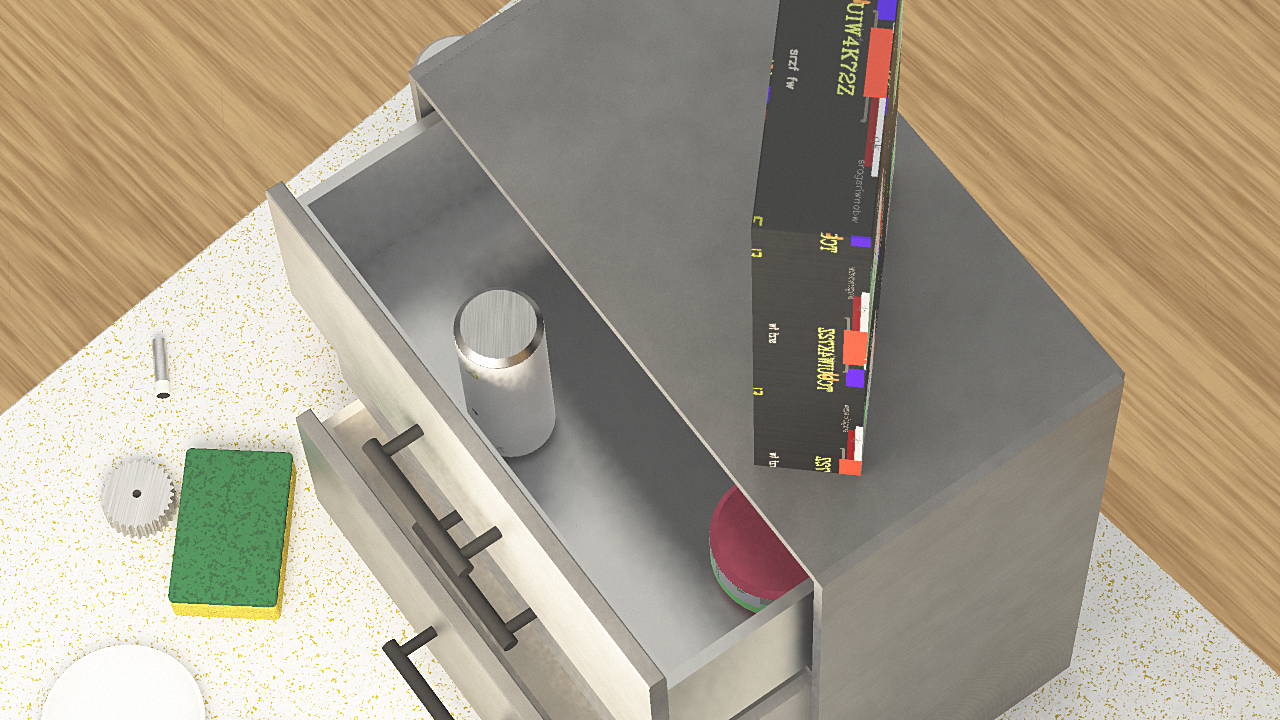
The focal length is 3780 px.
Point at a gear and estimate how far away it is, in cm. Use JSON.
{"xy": [138, 499], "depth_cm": 262.3}
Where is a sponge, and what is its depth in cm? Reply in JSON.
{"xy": [232, 534], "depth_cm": 259.8}
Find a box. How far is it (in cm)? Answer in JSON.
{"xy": [822, 229], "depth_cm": 188.4}
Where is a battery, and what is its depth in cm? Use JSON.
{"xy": [161, 368], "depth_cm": 267.7}
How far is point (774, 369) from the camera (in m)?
2.030
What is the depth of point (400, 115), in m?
2.773
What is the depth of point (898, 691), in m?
2.361
